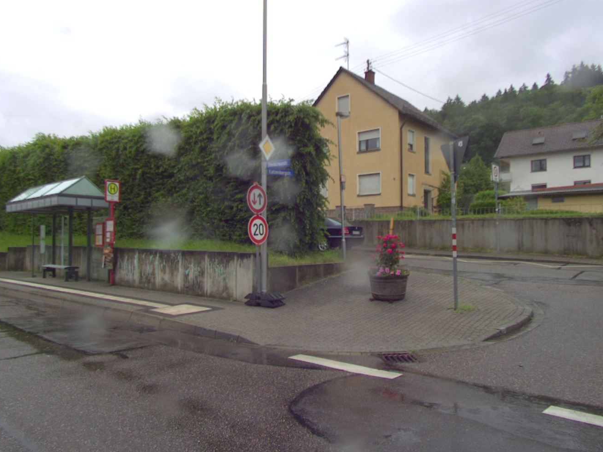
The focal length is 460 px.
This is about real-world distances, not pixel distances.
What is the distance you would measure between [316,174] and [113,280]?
6658 millimetres

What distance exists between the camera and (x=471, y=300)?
8.90 meters

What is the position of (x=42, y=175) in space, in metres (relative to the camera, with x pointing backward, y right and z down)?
(-19.87, -11.54, -2.20)

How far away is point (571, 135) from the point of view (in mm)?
54971

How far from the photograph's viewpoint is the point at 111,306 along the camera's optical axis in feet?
31.0

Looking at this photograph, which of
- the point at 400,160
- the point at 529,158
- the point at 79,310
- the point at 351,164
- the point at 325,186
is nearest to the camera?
the point at 79,310

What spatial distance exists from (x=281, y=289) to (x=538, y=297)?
5126mm

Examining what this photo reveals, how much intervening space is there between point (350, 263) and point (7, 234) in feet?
65.3

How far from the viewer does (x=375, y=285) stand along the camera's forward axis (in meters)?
9.08

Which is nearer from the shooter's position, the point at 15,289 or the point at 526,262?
the point at 15,289

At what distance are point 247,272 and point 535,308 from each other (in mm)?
5393

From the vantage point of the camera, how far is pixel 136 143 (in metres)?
15.5

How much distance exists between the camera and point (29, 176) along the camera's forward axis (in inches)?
813

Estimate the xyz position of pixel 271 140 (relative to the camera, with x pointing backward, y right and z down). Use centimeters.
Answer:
(-975, -65, -178)

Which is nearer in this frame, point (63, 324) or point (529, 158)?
point (63, 324)

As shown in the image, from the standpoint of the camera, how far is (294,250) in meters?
11.6

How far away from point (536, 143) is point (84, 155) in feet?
176

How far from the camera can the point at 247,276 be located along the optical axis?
969 centimetres

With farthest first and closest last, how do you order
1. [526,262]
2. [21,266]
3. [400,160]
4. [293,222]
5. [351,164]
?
1. [351,164]
2. [400,160]
3. [21,266]
4. [526,262]
5. [293,222]

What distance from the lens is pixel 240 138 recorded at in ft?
40.4

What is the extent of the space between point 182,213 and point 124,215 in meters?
4.24

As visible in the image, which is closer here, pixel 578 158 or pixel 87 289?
pixel 87 289

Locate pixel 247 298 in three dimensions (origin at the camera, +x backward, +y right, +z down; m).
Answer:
(-9.66, -1.15, 1.50)
